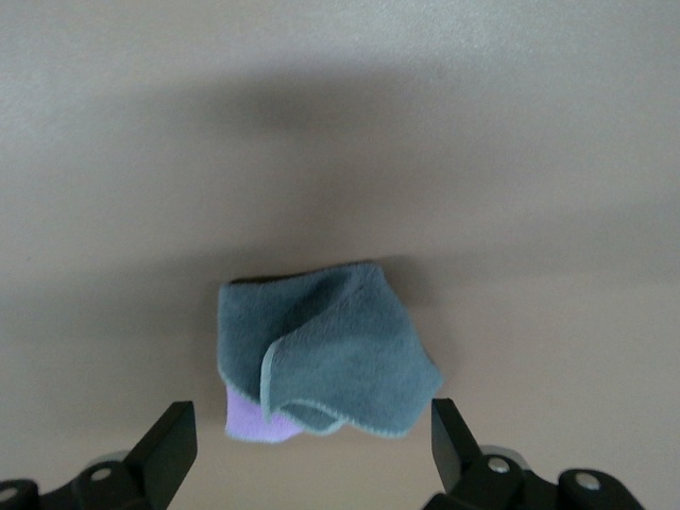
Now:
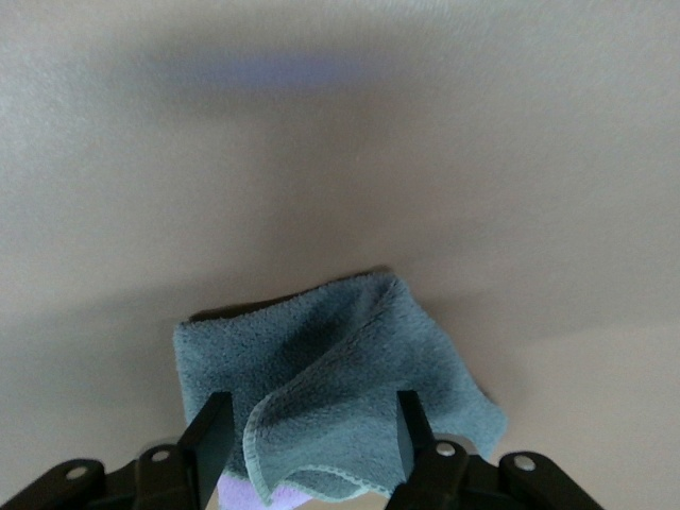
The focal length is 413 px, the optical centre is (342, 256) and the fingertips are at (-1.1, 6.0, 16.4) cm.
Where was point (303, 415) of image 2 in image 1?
[305, 350]
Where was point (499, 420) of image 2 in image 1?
[436, 375]
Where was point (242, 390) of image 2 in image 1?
[263, 333]
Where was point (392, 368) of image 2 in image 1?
[366, 324]
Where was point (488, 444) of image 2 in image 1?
[426, 392]
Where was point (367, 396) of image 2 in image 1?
[348, 343]
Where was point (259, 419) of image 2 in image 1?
[276, 349]
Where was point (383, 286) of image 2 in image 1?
[366, 271]
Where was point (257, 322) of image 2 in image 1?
[280, 287]
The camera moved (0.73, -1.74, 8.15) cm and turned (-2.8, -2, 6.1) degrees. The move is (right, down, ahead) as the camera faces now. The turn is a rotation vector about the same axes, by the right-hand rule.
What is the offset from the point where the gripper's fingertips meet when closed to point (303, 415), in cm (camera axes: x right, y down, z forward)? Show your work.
Match in image 1: (305, 350)
Lens distortion: small
With the camera's turn undone = (305, 350) rotated by (2.8, 2, -6.1) degrees = (329, 331)
Disparity in y = 331 - 415 = -84 px
Pixels from centre = 331 - 256 = 75 px
Depth = (focal length * move down - pixels from centre * move ahead) / disparity = (413 * (-1.74) - 75 * 8.15) / (-84) = (-718.62 - 611.25) / (-84) = -1329.87 / (-84) = 15.8 cm
Right of the camera = (x - centre x) * depth / focal length = (303 - 342) * 15.8 / 413 = -1.5 cm
Down from the camera = (y - centre y) * depth / focal length = (415 - 256) * 15.8 / 413 = 6.1 cm
From the fingertips = (right, down, depth) - fingertips = (-1.5, 6.1, 15.8) - (-1.1, 6.0, 16.4) = (-0.4, 0.1, -0.6) cm
Between the fingers? yes
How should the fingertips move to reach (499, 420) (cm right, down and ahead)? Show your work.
Match in image 1: (436, 375)
Lens distortion: small
With the camera's turn undone = (436, 375) rotated by (2.8, 2, -6.1) degrees = (461, 343)
Disparity in y = 343 - 420 = -77 px
Pixels from centre = 343 - 256 = 87 px
Depth = (focal length * move down - pixels from centre * move ahead) / disparity = (413 * (-1.74) - 87 * 8.15) / (-77) = (-718.62 - 709.05) / (-77) = -1427.67 / (-77) = 18.5 cm
Right of the camera: about 7.2 cm
Down from the camera: about 7.5 cm
From the fingertips = (right, down, depth) - fingertips = (7.2, 7.5, 18.5) - (-1.1, 6.0, 16.4) = (8.3, 1.5, 2.1) cm
Between the fingers? no
